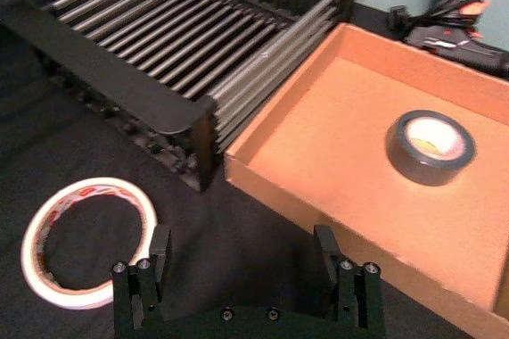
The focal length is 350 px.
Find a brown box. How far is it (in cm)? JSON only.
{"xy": [310, 158], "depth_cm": 29.6}
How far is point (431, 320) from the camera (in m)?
0.217
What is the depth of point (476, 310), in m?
0.190
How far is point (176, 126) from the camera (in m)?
0.207
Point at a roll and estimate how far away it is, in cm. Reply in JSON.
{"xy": [445, 149], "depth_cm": 28.9}
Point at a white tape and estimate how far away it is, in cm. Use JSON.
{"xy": [38, 278], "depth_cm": 22.7}
